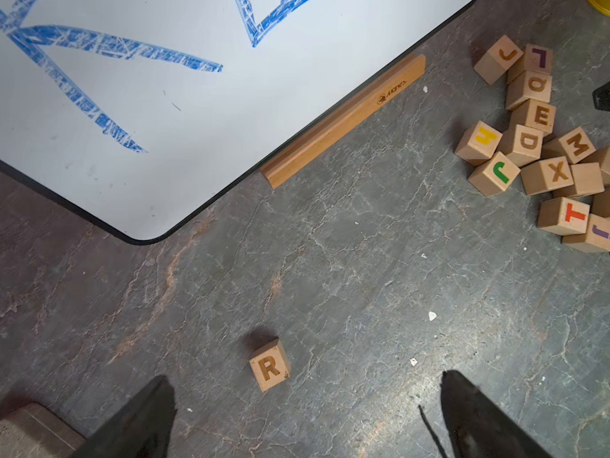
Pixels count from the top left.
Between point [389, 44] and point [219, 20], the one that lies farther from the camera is point [389, 44].
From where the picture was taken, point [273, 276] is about thirty-two centimetres away.
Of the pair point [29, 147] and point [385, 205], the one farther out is point [385, 205].
